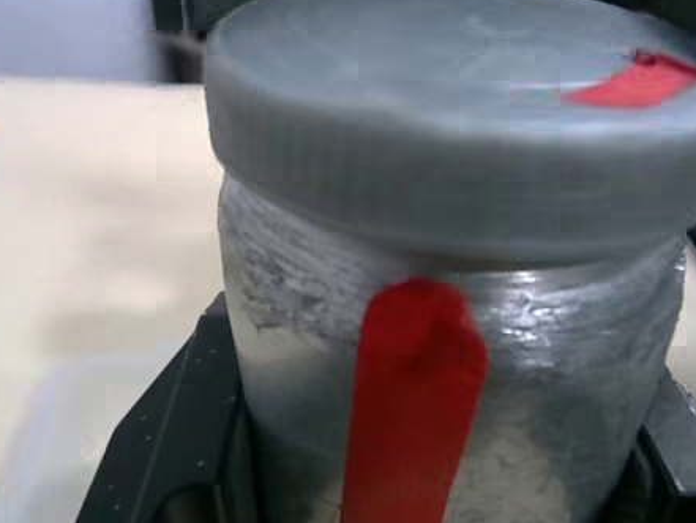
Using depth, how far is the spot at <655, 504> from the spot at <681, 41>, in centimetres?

4.7 cm.

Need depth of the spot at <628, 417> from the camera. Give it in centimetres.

5.9 cm.

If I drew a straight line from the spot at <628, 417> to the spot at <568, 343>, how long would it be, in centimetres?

1.3 cm.

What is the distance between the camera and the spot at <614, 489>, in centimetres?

6.4 cm.

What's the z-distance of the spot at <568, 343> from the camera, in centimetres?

5.3 cm.

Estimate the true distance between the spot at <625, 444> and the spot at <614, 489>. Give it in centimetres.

0.7 cm.

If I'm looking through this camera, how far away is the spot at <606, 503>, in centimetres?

6.5 cm.

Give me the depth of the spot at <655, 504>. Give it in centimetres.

6.0 cm.

